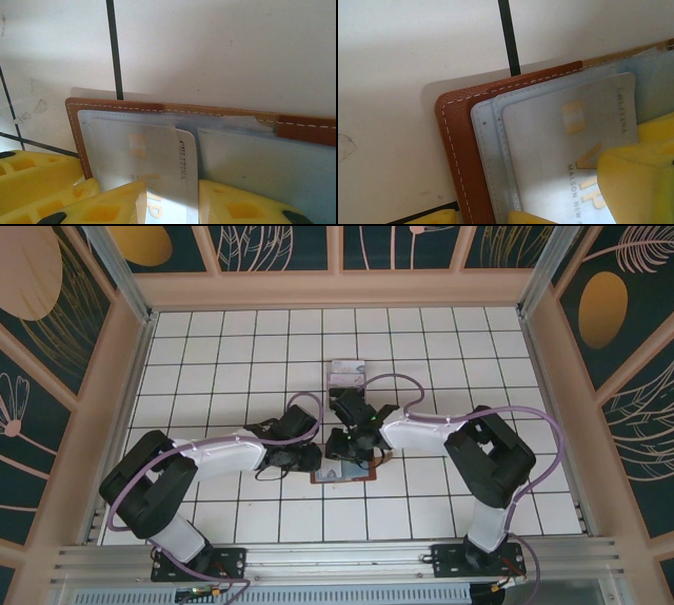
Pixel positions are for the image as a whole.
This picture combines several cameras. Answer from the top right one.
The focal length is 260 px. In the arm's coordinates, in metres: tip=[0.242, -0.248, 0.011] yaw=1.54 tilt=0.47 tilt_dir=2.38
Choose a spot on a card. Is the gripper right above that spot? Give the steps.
Card: at (558, 146)
Where the gripper would land: (481, 223)
Error right in the picture ≈ 0.028 m
Error up in the picture ≈ 0.028 m
Picture right, in the arm's axes = (cos(yaw), sin(yaw)) = (cos(1.54), sin(1.54)) = (0.031, 1.000)
Picture up, in the arm's axes = (-sin(yaw), cos(yaw)) = (-1.000, 0.031)
Move = error right × picture right + error up × picture up = 0.028 × (0.031, 1.000) + 0.028 × (-1.000, 0.031) = (-0.027, 0.029) m
Target = tip + move = (0.242, -0.248) + (-0.027, 0.029) = (0.215, -0.219) m
Length of the move = √((-0.027)² + 0.029²) = 0.040 m
Lined up (within 0.02 m)? 0.040 ≥ 0.02, so no
